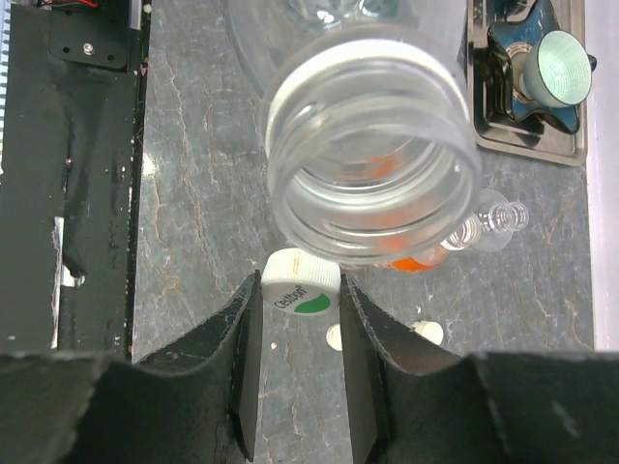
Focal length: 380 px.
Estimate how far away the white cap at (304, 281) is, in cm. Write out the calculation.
True size: about 2.8 cm
Edges: (261, 278), (339, 285)
Apparent size = sqrt((339 - 261)^2 + (285 - 278)^2) = 78 px
Distance from the camera = focal length * true size / apparent size = 380 * 2.8 / 78 = 13.6 cm
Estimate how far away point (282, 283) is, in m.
0.132
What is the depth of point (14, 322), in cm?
34.9
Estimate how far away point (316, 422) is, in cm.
44.5
